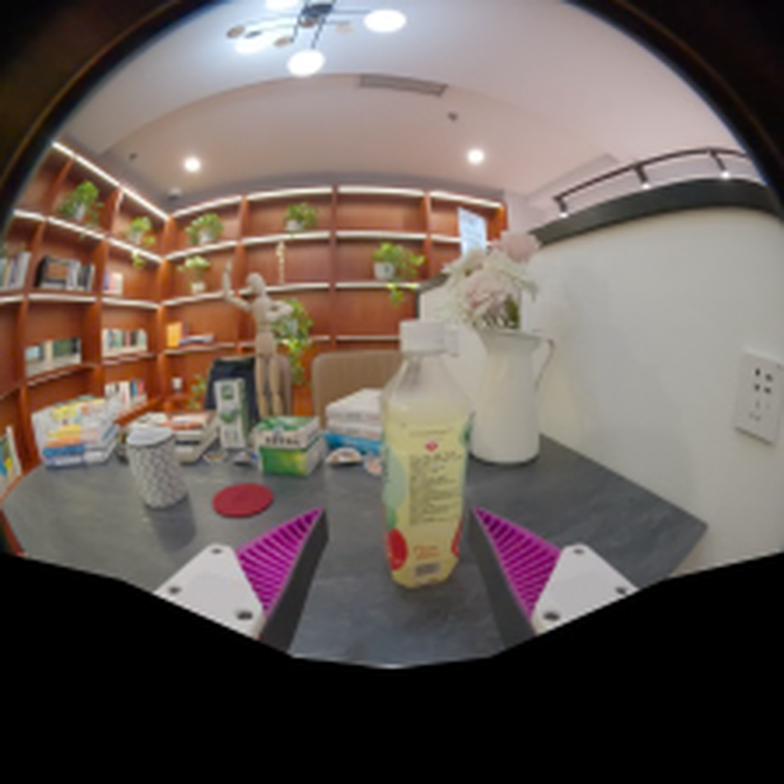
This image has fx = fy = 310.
What width must the gripper clear to close on the bottle at <425, 418>? Report lengths in millimetres.
56 mm

For the log: distance between the bottle at <425, 418> and the red disc at <239, 498>? Report lengths in millimetres.
319 mm

what is distance of the red disc at <239, 498> to the camera
Report lengths in millimetres.
364 mm

For this image, determine the depth of the bottle at <425, 418>. Report lengths in millimetres.
188 mm

